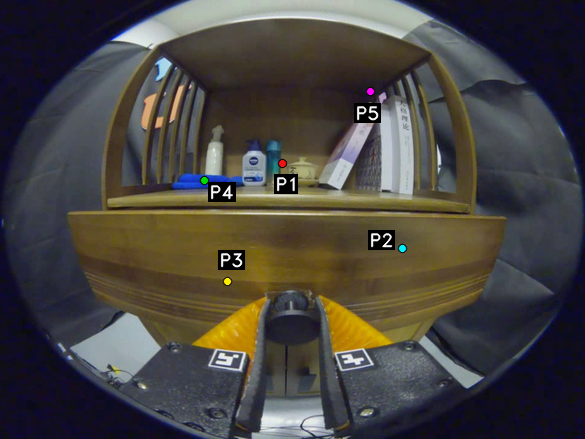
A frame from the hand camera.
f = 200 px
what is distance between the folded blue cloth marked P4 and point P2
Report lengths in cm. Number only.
38.5
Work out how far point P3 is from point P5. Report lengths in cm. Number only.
66.4
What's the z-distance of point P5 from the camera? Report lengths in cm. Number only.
44.1
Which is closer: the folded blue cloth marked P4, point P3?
point P3
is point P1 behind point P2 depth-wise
yes
